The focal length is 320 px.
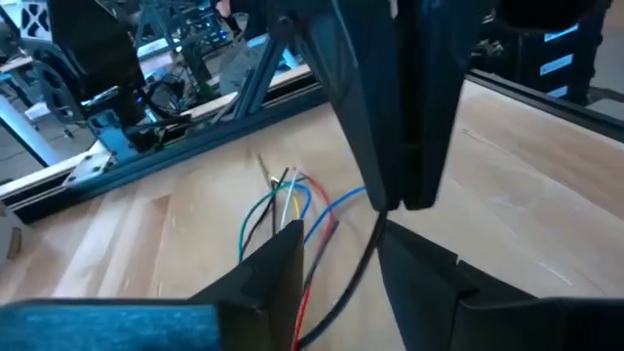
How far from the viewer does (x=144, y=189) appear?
1.124 ft

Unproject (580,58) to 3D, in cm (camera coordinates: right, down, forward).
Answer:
(34.4, -15.4, 40.4)

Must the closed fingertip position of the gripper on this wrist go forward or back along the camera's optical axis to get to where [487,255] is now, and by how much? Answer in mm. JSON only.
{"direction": "forward", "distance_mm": 52}

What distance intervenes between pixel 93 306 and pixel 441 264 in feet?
0.210

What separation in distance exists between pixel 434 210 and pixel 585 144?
0.108 metres

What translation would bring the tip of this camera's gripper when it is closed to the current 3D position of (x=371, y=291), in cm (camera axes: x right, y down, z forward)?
(2.0, 4.1, 5.7)

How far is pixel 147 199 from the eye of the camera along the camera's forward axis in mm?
324

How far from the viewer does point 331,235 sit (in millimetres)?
207

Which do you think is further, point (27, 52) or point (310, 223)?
point (27, 52)

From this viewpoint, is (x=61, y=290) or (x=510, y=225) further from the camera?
(x=61, y=290)

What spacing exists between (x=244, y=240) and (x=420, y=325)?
0.570ft

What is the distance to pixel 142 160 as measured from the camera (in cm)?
35.9

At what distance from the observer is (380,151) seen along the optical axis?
7.9 cm

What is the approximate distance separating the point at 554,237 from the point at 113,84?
38.9 cm

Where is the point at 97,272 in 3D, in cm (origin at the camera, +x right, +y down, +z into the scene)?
(-17.3, 7.6, 25.1)

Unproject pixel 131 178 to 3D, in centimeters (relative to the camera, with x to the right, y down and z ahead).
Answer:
(-21.2, 0.1, 36.4)

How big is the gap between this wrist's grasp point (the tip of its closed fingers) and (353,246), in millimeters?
89

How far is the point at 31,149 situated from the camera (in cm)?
264.7

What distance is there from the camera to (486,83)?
0.982 ft

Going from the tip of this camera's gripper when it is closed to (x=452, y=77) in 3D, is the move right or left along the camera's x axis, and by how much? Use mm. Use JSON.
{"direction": "right", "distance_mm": 26}

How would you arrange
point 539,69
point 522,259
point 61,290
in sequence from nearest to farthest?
point 522,259
point 61,290
point 539,69

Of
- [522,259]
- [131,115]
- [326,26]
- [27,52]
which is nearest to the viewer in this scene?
[326,26]

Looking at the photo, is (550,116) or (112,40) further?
(112,40)

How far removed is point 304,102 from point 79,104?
0.230 meters

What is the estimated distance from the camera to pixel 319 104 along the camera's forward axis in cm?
37.6

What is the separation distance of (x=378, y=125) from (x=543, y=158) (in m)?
0.182

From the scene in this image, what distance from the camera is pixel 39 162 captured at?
2.677 metres
